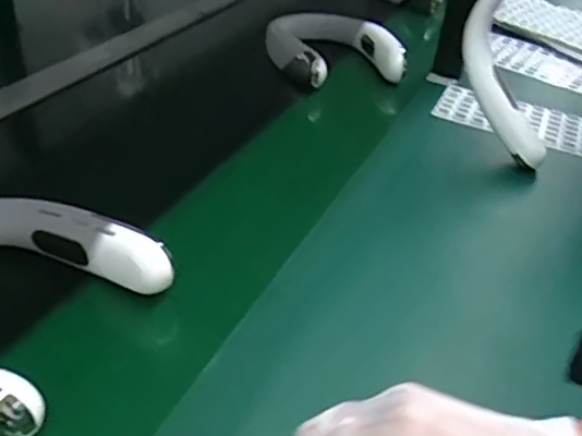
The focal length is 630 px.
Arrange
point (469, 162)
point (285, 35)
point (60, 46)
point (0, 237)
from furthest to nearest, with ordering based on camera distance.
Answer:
point (60, 46) > point (285, 35) > point (469, 162) > point (0, 237)

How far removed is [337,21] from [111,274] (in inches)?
25.26

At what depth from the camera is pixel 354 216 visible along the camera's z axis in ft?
2.498

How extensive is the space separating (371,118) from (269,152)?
159 mm

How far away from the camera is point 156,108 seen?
2.542 metres

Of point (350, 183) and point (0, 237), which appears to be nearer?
point (0, 237)

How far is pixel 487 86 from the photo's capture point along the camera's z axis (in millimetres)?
697

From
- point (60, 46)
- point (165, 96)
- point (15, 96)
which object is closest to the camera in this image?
point (15, 96)

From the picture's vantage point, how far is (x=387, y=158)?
2.662 feet

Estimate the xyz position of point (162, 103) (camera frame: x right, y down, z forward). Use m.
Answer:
(-0.520, -0.467, 2.559)

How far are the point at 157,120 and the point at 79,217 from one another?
2.159 m

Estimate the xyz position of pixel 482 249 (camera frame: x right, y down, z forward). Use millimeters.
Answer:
(209, 34, 684)

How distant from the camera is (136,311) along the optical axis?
54.6 cm

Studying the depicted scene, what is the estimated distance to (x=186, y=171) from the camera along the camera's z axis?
105.78 inches

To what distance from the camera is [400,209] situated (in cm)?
75.5

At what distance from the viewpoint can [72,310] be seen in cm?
54.1

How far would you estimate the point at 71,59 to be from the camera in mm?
1957

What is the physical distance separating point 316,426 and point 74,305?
11.91 inches

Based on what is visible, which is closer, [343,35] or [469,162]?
[469,162]

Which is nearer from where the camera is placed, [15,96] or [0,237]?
[0,237]

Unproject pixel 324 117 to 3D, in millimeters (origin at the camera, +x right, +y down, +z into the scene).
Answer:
(48, -146, 910)

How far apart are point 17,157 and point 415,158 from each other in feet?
3.421

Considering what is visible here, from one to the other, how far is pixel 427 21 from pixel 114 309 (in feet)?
3.136
